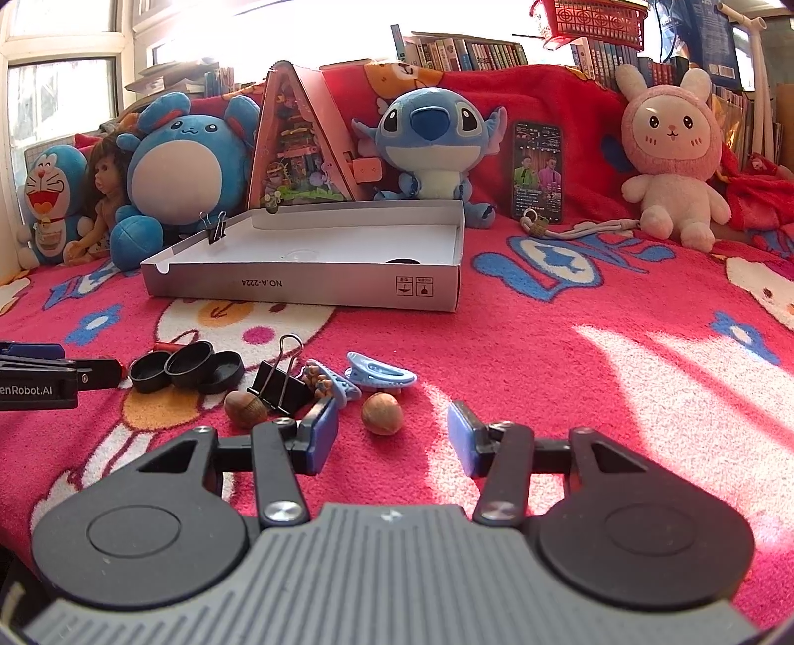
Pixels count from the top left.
the nut real width: 2 cm
the grey box range from camera: 27 cm
camera-to-nut distance: 16 cm
